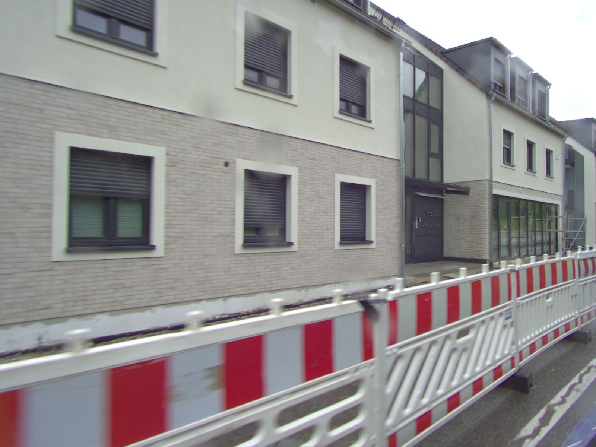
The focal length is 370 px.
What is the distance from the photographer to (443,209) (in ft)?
47.3

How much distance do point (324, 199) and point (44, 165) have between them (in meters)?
4.96

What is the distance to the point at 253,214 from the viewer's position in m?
7.08

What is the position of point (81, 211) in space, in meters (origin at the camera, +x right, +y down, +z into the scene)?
(-3.07, -0.17, 5.37)

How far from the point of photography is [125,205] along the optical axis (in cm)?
568

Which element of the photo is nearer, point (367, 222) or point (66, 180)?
point (66, 180)

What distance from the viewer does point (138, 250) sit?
18.3 feet

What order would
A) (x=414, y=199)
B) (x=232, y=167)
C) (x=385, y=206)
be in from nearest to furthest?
(x=232, y=167) < (x=385, y=206) < (x=414, y=199)

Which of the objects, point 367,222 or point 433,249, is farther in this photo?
point 433,249

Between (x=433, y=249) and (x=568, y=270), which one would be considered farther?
(x=433, y=249)

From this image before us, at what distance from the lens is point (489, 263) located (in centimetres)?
1308

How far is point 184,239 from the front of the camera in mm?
6036

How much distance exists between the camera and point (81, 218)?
17.6 feet

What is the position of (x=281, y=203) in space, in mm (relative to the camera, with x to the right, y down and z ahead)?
(-336, -387, 7479)

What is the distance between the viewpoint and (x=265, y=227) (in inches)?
285

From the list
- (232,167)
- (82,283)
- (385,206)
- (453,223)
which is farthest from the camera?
(453,223)

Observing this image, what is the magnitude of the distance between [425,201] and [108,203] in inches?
438

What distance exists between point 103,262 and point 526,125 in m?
16.8

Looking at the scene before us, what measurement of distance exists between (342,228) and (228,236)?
3029 mm

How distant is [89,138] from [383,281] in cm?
696

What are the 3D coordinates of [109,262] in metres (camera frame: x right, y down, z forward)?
(-2.66, 0.52, 5.33)

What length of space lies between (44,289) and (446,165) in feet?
44.8

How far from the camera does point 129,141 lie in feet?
18.1
